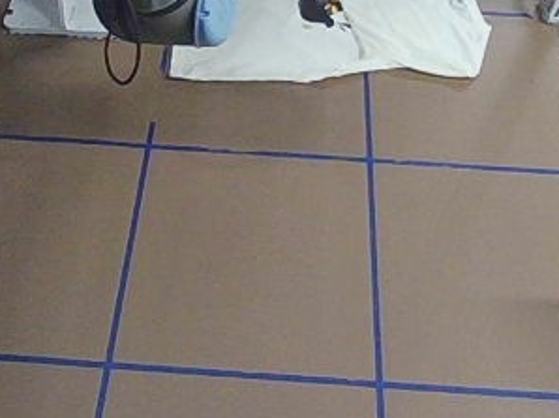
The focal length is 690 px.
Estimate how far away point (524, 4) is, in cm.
146.3
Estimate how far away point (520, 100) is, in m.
1.323
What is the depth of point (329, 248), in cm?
113.3
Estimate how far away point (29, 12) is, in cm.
143.6
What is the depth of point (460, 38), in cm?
141.1
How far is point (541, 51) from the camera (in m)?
1.396
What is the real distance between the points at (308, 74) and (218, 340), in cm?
56.0
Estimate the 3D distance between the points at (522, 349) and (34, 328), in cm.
73.7
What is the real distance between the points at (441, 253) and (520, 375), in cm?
21.6
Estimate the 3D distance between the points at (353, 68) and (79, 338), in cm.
71.6
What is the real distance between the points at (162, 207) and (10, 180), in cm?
27.5
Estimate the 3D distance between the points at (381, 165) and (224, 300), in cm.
37.9
